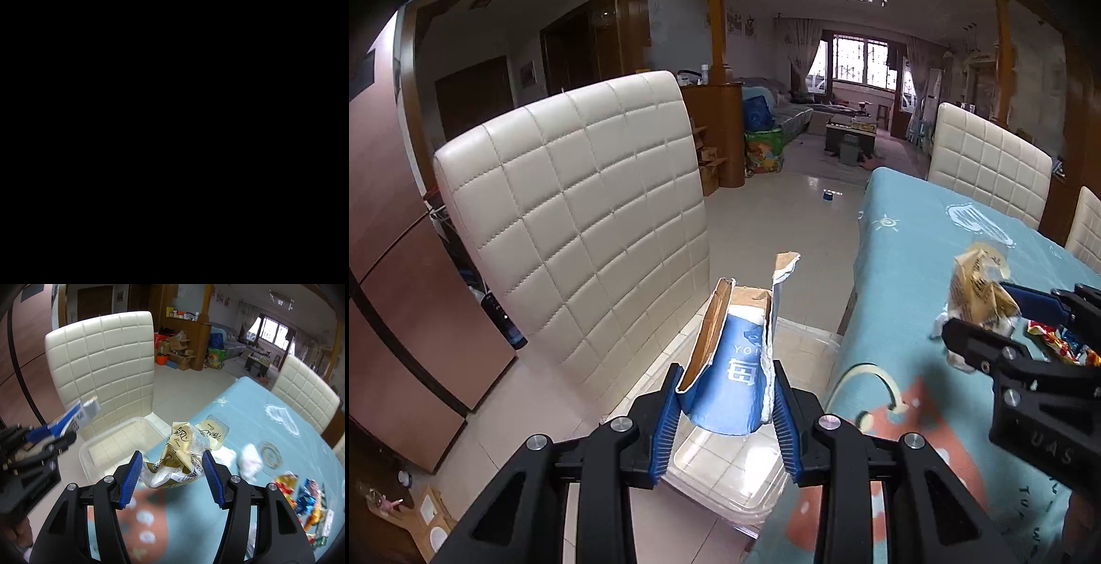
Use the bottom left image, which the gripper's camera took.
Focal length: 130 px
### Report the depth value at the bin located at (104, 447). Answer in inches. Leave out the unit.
16.4

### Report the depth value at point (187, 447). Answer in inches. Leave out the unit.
4.4

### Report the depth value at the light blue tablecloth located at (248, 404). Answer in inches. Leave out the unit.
13.2

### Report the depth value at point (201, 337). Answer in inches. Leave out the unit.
69.0

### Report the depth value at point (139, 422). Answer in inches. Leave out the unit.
18.1

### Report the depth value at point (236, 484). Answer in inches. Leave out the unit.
2.6

